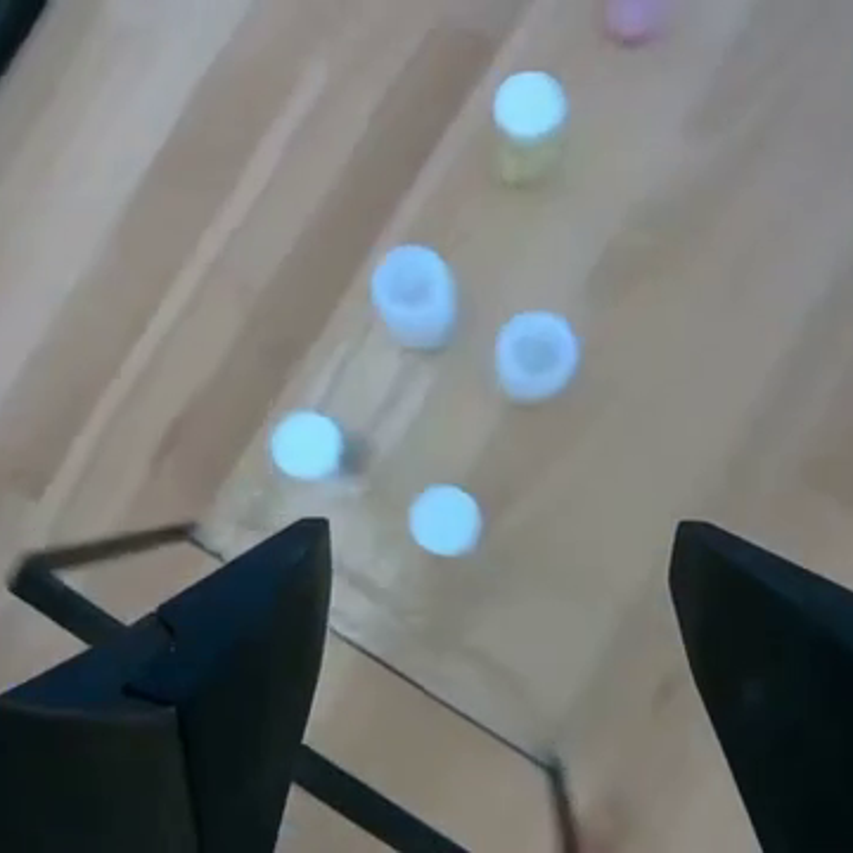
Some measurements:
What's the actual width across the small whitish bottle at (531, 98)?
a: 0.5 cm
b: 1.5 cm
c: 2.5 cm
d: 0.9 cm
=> c
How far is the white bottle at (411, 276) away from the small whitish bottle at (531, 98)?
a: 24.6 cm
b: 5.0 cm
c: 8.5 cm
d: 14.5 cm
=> c
